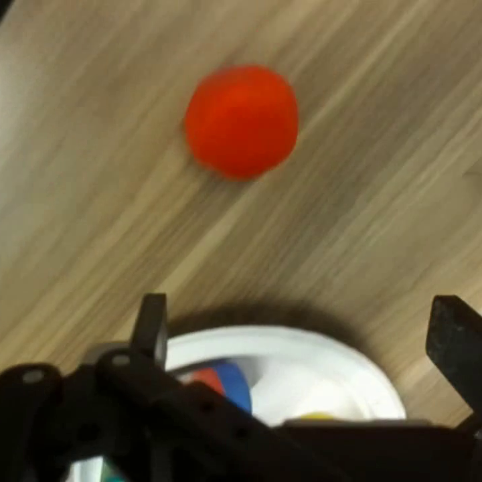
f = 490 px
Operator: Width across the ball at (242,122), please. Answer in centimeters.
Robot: 4.5
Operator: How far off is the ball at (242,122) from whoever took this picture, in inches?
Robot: 7.0
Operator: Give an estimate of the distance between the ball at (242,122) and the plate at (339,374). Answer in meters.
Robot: 0.159
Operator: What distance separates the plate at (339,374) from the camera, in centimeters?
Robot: 26.9
